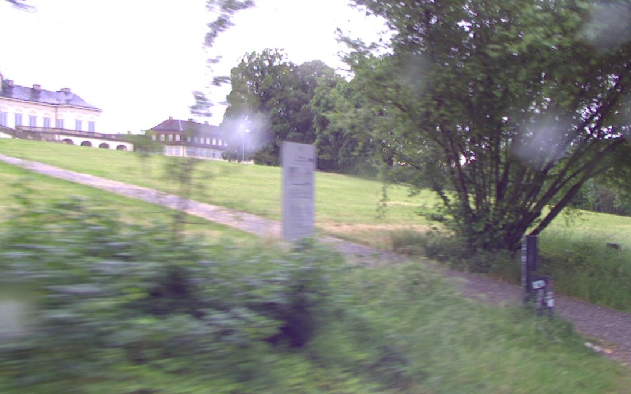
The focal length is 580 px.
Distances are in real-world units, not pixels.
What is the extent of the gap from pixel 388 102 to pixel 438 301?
5.24 meters

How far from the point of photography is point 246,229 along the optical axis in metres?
12.0

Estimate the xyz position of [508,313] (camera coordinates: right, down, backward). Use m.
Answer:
(2.25, 1.31, -6.70)

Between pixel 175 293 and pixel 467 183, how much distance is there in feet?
26.7

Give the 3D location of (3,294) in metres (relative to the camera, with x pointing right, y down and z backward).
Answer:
(-1.86, 0.56, -3.40)

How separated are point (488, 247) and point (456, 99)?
3.14 metres

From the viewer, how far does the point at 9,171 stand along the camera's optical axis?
18083 millimetres

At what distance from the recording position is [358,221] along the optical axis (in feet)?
51.2

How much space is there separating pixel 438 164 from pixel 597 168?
309cm

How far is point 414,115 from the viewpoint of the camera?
10612 mm

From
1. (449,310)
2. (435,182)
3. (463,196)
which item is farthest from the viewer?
(435,182)

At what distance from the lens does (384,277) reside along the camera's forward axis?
273 inches

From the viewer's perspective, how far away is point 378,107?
12411mm

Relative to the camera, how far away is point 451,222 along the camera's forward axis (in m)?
11.4

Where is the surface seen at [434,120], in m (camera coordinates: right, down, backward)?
(2.20, -1.34, -10.70)

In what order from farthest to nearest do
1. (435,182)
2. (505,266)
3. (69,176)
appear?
(69,176) → (435,182) → (505,266)

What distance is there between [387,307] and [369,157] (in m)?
6.55

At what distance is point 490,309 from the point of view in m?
7.11

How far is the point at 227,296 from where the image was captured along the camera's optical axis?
5.05m

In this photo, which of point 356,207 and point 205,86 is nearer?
point 205,86

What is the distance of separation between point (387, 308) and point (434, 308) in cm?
54

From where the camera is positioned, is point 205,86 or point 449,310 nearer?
point 205,86

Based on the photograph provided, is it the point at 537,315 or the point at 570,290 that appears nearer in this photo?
the point at 537,315
